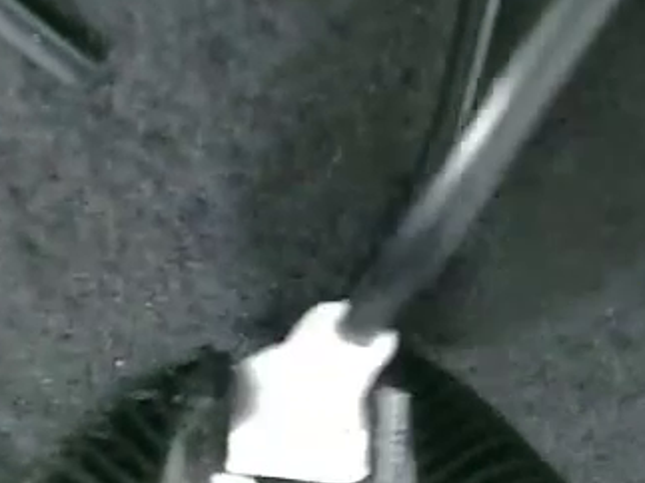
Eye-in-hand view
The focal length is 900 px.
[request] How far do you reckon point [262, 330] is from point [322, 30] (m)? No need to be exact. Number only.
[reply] 0.05
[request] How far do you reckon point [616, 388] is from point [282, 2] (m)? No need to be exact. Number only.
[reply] 0.08
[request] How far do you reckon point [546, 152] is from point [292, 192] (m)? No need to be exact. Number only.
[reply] 0.03
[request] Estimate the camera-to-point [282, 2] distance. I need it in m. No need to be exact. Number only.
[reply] 0.10
